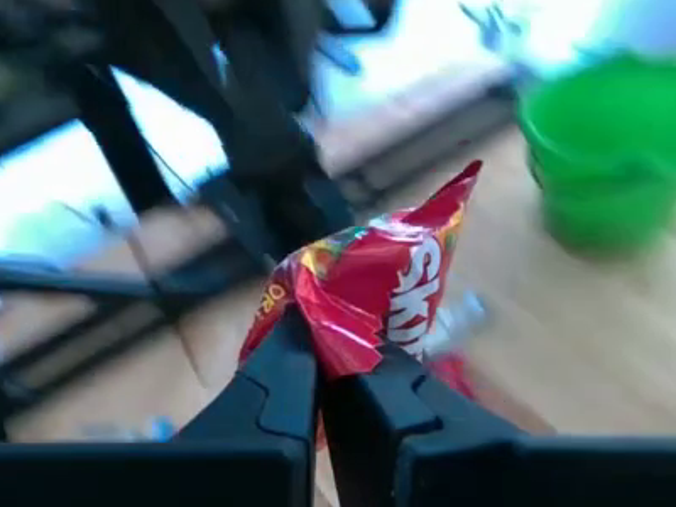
Looking through the camera, the red candy at column 376, row 288 is about four inches away.
The spot at pixel column 213, row 80 lies at roughly six inches from the camera.
Along the camera's viewing axis, the spot at pixel column 621, row 372 is nineteen inches out.
The picture puts the spot at pixel column 384, row 499 at a depth of three inches.
Ranking the spot at pixel column 590, row 418 and the spot at pixel column 54, row 26 by depth, the farther comes out as the spot at pixel column 590, row 418.
